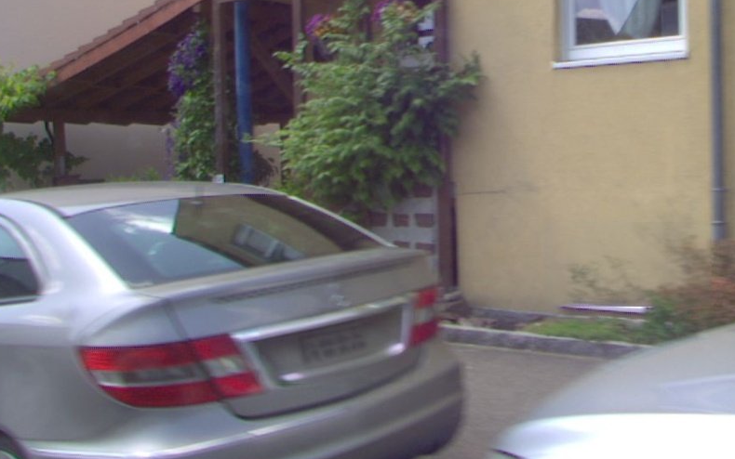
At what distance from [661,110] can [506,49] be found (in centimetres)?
155

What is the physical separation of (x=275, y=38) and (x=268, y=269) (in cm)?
946

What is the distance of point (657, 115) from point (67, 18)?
1044cm

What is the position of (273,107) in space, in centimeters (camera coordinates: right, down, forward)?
(-147, -194, 1541)

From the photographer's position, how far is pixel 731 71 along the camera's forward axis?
257 inches

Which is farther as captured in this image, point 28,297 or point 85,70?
point 85,70

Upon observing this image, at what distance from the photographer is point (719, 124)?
21.0 ft

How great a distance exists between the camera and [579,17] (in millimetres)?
7688

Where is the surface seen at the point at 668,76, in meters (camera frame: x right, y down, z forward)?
(2.36, -1.15, 6.87)

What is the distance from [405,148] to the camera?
26.6 ft

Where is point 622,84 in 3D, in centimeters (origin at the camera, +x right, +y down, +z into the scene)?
(206, -113, 714)

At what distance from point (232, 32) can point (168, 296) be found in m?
9.50

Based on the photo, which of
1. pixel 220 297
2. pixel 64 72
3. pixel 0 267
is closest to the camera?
pixel 220 297

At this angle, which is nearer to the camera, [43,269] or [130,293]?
[130,293]

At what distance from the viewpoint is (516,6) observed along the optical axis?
7738 mm

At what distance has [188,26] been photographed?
37.2 feet

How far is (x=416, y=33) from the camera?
7.88 metres

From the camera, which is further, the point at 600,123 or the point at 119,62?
the point at 119,62

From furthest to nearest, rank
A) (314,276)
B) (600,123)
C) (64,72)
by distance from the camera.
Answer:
(64,72) > (600,123) > (314,276)

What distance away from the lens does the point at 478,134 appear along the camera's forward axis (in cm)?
813

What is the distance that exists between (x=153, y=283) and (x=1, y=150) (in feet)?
36.3

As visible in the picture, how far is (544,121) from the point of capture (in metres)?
7.66

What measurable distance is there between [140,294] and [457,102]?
17.9 ft
